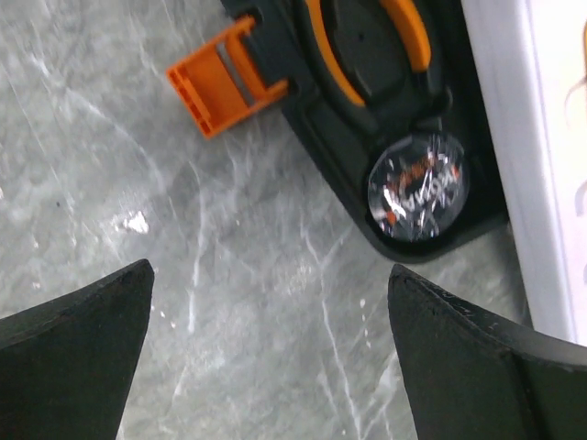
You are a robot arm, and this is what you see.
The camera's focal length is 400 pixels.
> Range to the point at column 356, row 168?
187 millimetres
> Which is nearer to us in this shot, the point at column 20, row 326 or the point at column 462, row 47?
The point at column 20, row 326
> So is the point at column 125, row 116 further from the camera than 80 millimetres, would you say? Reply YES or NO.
YES
